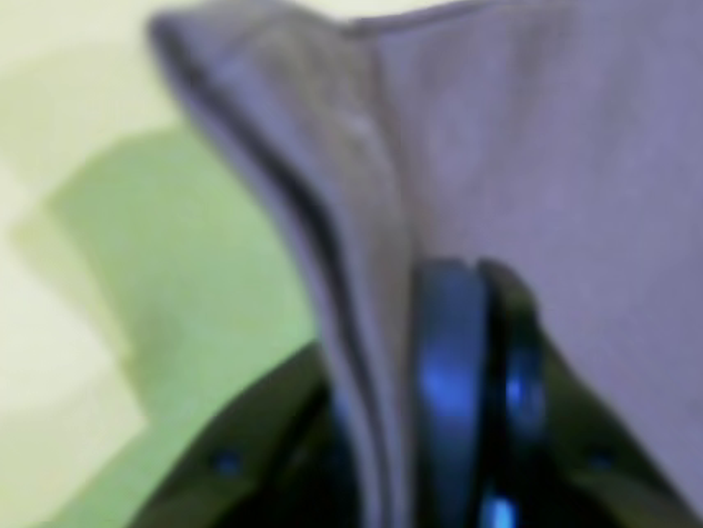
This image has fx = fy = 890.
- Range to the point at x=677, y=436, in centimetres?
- Its depth is about 16.7 centimetres.
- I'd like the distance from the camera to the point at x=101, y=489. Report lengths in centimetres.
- Roughly 12.4 centimetres.
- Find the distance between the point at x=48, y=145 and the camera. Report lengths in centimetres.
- Looks like 13.0 centimetres.
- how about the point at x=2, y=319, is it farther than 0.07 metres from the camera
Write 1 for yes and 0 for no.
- 1
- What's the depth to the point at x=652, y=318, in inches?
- Roughly 6.7 inches.
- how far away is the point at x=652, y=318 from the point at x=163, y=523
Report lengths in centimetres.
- roughly 11.7 centimetres
